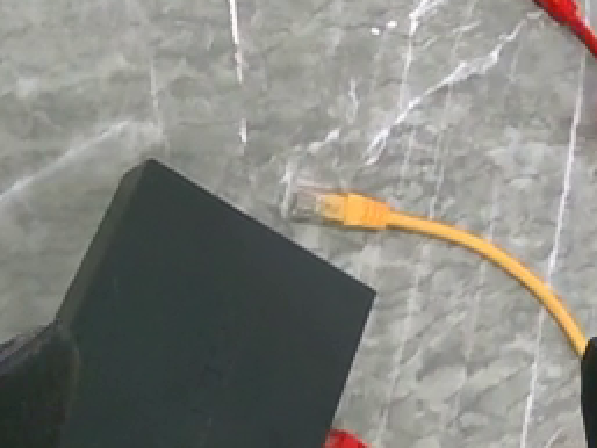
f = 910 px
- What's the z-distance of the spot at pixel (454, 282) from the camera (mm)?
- 396 millimetres
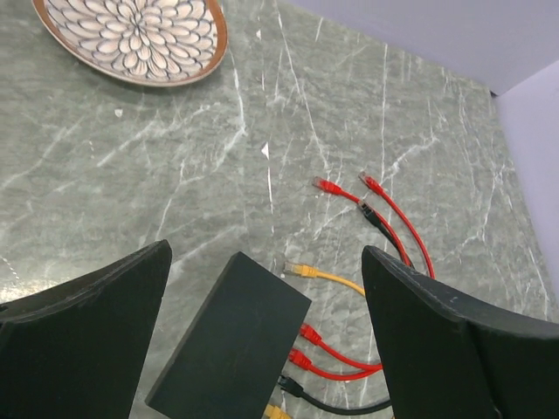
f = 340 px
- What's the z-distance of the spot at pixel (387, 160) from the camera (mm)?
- 548 millimetres
